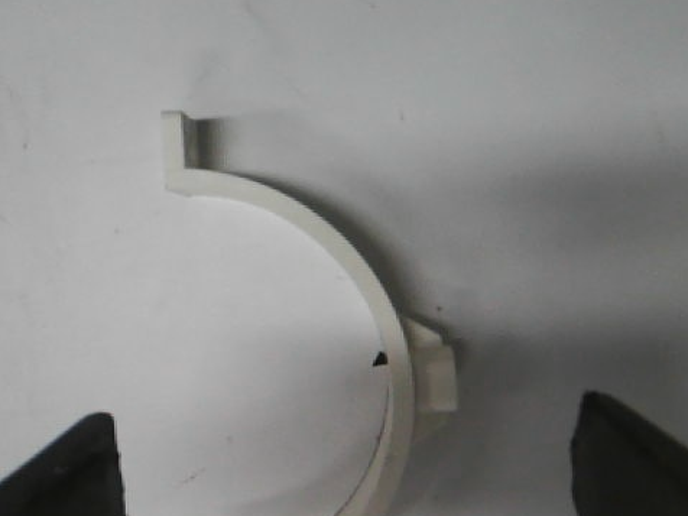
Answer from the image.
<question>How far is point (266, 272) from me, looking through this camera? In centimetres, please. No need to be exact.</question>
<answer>20 cm</answer>
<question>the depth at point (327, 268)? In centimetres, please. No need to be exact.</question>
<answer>20 cm</answer>
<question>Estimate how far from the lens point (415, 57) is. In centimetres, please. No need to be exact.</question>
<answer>20 cm</answer>
